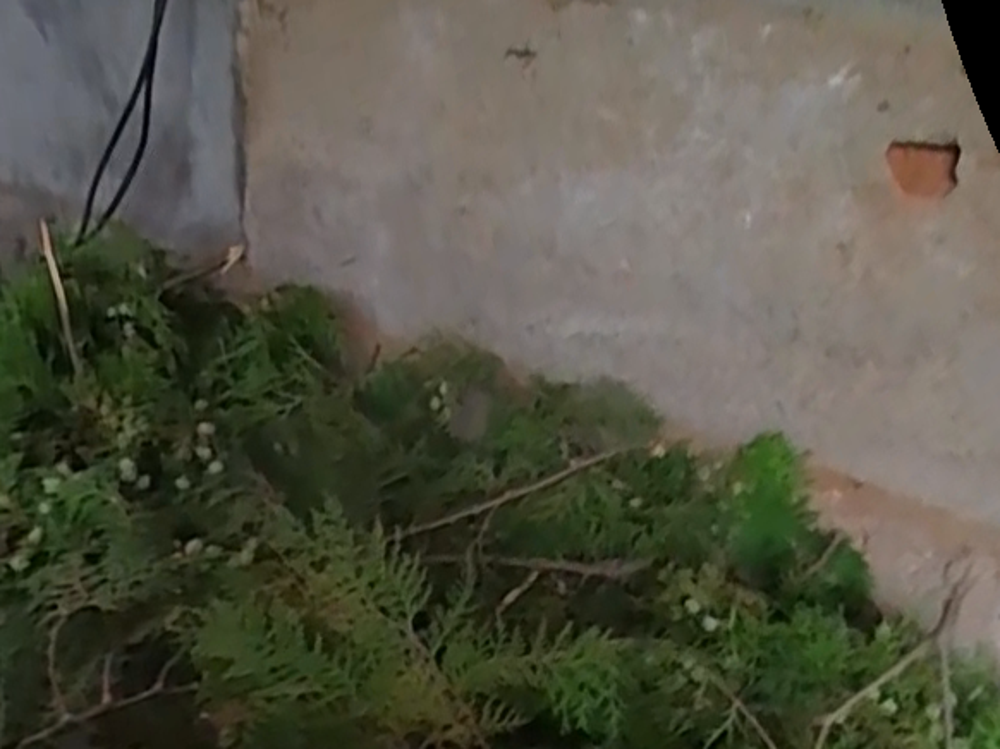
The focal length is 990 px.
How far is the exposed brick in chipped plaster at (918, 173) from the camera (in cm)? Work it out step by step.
Edges: (885, 156), (959, 156)
True size ≈ 6.8 cm
Size in pixels = 959 - 885 = 74 px
Depth = focal length * true size / size in pixels = 990 * 6.8 / 74 = 91.0 cm
